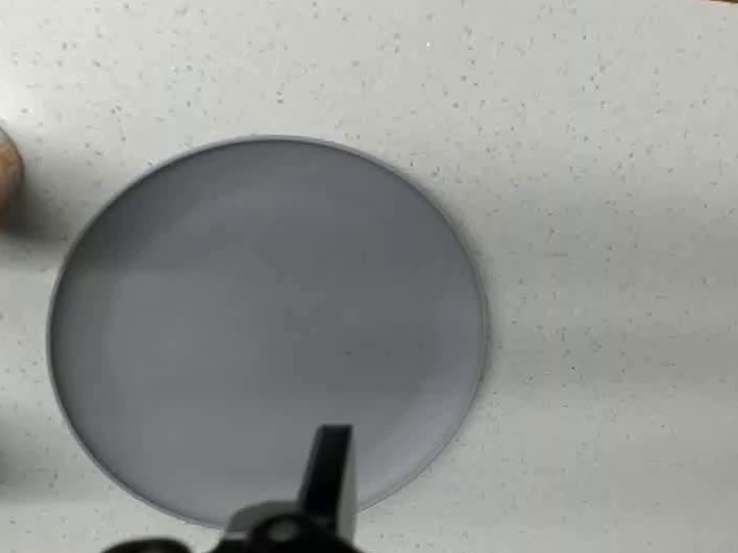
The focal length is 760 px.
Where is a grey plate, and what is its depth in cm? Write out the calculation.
Location: (268, 310)
Edge pixels: (49, 355), (484, 300)
Size in pixels = √((484 − 49)² + (355 − 300)²) = 438 px
Real size ≈ 26.3 cm
Depth = focal length × real size ÷ size in pixels = 760 × 26.3 ÷ 438 = 45.6 cm
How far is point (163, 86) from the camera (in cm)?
40.1
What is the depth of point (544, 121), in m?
0.460
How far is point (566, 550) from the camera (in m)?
0.621
